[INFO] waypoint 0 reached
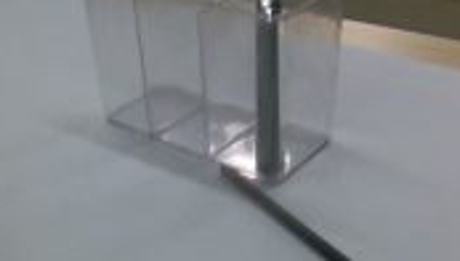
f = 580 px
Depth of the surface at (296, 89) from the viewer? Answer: 27.1 cm
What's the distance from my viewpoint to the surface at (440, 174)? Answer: 29.1 cm
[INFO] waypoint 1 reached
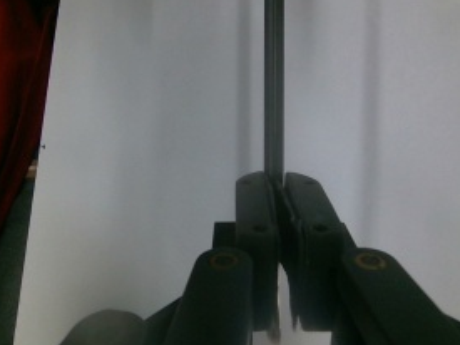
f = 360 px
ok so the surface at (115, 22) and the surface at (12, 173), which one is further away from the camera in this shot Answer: the surface at (12, 173)
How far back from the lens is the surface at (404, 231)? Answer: 15.5 cm
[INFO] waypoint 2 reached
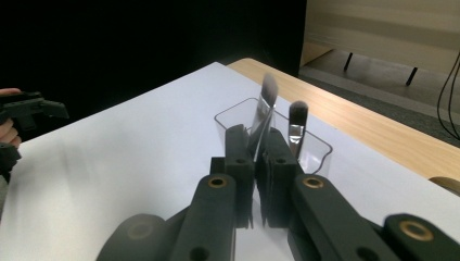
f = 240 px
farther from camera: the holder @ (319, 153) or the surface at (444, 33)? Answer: the surface at (444, 33)
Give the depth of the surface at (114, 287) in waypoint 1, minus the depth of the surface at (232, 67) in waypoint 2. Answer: -48.0 cm
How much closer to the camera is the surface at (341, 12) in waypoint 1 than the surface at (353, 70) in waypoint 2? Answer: 153.1 cm
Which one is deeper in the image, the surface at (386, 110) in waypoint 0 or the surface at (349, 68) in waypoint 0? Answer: the surface at (349, 68) in waypoint 0
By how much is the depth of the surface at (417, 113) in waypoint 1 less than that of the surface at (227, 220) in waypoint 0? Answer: 10.4 cm
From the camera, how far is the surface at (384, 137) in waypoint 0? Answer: 32.3 cm
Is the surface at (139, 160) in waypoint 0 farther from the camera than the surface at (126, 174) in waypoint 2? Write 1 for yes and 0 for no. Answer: 0
